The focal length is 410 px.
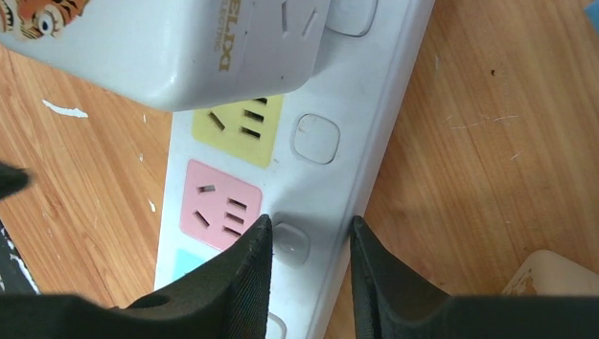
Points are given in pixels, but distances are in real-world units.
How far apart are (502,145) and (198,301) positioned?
0.362 feet

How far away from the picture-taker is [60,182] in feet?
0.820

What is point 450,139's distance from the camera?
0.143 meters

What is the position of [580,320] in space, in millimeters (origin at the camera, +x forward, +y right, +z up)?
(31, 22, -12)

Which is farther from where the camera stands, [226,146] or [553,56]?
[226,146]

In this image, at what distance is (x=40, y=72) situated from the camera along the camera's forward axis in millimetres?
230

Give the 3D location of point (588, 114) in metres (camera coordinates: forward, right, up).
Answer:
(0.121, 0.090, 0.017)

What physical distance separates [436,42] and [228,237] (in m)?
0.105

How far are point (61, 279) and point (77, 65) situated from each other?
0.243 m

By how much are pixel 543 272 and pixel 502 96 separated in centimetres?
5.8

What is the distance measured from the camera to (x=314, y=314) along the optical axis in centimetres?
15.7

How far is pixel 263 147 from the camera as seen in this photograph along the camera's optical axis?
14.4 cm

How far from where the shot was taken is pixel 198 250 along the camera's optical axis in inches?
6.77

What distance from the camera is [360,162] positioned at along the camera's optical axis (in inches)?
5.14

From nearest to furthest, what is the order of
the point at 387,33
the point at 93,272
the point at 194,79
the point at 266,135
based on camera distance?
the point at 194,79 < the point at 387,33 < the point at 266,135 < the point at 93,272

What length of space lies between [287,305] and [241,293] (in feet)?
0.258

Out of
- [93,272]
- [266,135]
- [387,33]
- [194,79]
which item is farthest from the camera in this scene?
[93,272]

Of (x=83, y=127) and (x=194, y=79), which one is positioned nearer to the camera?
(x=194, y=79)

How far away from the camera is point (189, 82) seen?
7.6cm

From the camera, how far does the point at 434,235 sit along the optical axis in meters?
0.155

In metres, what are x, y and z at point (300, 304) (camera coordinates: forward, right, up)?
(0.157, 0.001, -0.051)

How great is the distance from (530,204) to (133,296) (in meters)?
0.220

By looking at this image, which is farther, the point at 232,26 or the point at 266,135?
the point at 266,135
